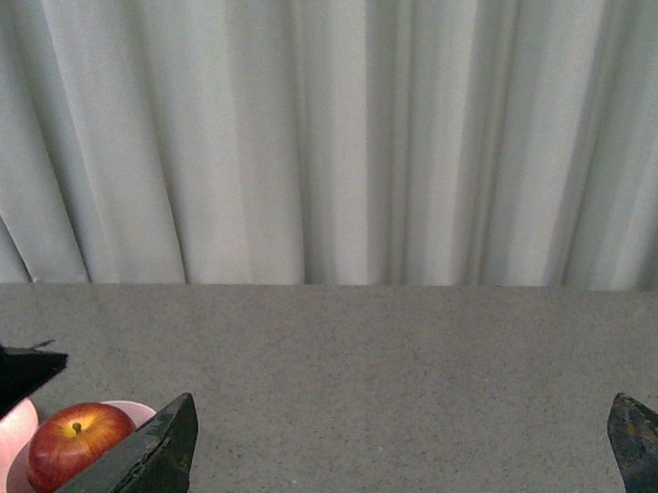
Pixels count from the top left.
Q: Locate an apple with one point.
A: (x=77, y=441)
